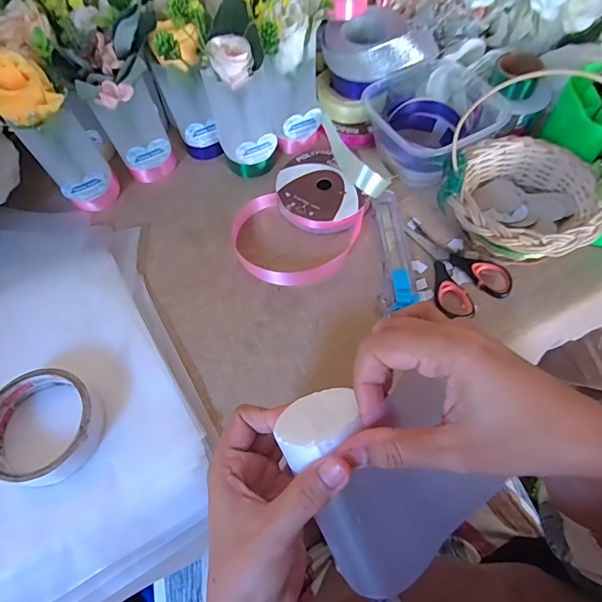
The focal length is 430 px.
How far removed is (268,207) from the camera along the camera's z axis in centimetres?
45.2

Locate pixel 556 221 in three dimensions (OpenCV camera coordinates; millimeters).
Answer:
(225, -69, 391)

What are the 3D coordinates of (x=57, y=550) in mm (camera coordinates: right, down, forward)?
(-174, 178, 300)

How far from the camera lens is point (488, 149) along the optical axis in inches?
16.44

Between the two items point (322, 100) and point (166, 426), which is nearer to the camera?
point (166, 426)

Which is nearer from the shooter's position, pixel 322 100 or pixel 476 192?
pixel 476 192

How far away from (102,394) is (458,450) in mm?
284

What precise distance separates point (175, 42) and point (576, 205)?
0.376 m

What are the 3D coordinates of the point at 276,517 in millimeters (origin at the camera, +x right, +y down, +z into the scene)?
(-12, 109, 214)

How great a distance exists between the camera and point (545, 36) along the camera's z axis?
49.1 cm

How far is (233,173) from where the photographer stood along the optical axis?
48.6cm

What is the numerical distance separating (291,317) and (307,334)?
0.023 meters

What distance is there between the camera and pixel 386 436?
207 mm

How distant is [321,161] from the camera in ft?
1.514

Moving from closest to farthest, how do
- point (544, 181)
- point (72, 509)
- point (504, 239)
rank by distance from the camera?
point (72, 509) < point (504, 239) < point (544, 181)

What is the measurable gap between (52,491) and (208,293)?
0.200 m

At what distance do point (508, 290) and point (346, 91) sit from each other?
0.879 ft

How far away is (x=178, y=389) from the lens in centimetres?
35.6

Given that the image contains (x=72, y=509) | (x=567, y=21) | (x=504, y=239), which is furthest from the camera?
(x=567, y=21)

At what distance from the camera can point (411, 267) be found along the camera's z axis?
0.407m

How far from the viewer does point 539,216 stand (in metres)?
0.401

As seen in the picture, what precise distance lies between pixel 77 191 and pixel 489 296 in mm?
408

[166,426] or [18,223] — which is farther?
[18,223]
